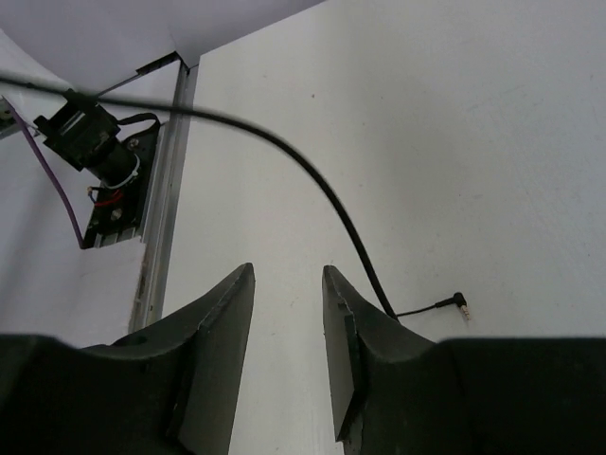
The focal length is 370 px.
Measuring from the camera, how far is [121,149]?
0.53 metres

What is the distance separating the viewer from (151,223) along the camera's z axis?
514 mm

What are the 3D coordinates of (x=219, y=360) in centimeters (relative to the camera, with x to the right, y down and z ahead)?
(-2.0, 3.1, 8.9)

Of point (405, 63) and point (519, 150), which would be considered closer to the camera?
point (519, 150)

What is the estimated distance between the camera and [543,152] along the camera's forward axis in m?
0.35

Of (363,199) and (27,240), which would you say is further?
(27,240)

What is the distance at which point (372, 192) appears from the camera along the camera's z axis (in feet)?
1.29

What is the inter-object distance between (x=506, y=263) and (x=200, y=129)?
1.534ft

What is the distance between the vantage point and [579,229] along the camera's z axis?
0.984 feet

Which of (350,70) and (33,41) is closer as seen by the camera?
(350,70)

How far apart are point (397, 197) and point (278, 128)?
0.21 m

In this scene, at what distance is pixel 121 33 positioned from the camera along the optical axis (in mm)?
703

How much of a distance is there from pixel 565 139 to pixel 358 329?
0.37m

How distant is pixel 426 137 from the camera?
408 mm

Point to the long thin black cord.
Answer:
(336, 202)

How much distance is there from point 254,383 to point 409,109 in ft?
1.14

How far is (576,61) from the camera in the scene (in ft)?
1.27

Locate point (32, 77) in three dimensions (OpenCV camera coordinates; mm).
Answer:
(-311, -179, 422)
